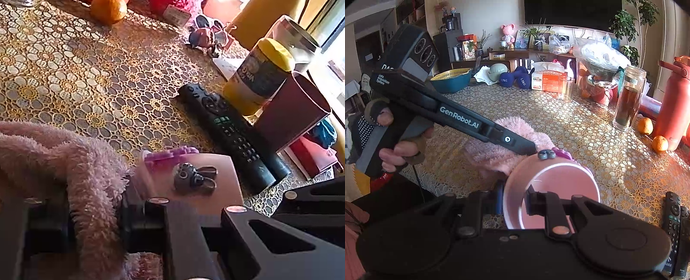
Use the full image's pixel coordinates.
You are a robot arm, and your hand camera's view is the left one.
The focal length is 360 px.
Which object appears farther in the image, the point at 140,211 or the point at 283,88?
the point at 283,88

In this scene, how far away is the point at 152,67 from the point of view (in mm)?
470

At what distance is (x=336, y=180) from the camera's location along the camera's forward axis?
19.7 centimetres

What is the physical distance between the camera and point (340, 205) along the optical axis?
18.3 centimetres

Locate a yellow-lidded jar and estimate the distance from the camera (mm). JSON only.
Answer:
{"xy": [261, 77], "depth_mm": 466}

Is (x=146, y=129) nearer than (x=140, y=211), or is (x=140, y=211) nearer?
(x=140, y=211)

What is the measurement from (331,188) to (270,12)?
2.996 ft

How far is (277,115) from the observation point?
1.532 ft

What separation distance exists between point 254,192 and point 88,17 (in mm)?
320

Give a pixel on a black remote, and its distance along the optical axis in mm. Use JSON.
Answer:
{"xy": [232, 133], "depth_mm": 436}

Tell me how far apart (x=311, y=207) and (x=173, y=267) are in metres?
0.14

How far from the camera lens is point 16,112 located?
281 millimetres

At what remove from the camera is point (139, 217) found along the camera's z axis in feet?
0.35

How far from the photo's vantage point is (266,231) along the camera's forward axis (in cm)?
9.1

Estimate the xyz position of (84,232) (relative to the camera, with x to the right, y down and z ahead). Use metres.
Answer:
(-0.026, 0.029, 0.105)

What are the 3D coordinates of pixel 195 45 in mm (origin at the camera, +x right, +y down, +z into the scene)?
(43, -161, 603)

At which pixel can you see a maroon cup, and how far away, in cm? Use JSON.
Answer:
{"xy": [294, 114], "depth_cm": 45.0}

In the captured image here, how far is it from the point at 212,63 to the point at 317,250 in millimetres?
547

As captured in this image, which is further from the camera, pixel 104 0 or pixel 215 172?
pixel 104 0

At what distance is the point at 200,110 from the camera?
1.442ft

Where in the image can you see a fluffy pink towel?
[47, 156]
